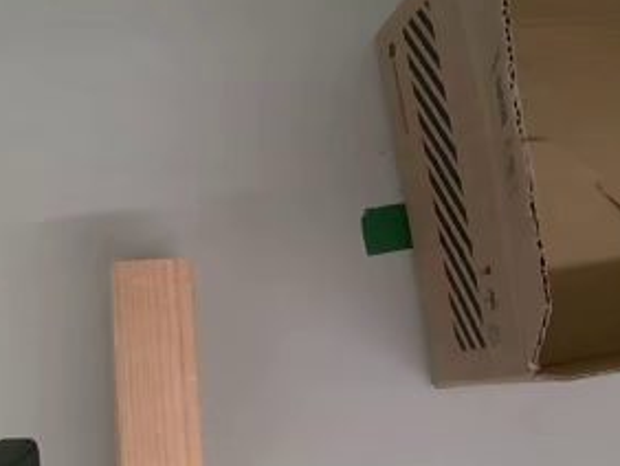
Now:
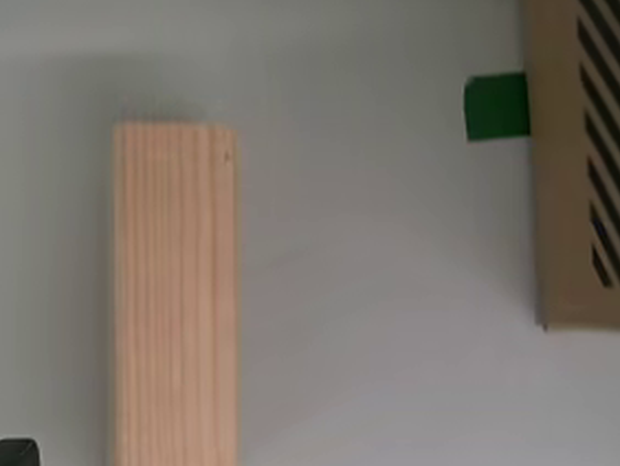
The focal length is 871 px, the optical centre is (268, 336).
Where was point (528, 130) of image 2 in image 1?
[411, 244]
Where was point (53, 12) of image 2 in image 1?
[67, 188]
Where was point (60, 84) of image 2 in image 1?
[73, 236]
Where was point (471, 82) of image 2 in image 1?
[366, 213]
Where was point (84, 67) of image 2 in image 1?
[90, 223]
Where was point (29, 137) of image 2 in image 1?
[54, 273]
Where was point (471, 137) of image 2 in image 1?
[370, 252]
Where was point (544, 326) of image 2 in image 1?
[435, 384]
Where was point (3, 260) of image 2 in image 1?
[38, 359]
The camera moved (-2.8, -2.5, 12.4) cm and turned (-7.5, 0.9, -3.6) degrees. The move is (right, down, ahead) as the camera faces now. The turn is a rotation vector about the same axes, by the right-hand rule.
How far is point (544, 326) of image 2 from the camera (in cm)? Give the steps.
Match in image 1: (435, 384)
Lens distortion: small
Without the rotation = (435, 384) rotated by (7.5, -0.9, 3.6) degrees = (421, 280)
Parallax in x = 421 - 544 = -123 px
Pixels from centre = 421 - 268 = 153 px
Depth = (focal length × move right - pixels from centre × move ahead) / parallax = (871 × (-2.8) - 153 × 12.4) / (-123) = (-2438.8 - 1897.2) / (-123) = -4336 / (-123) = 35.3 cm
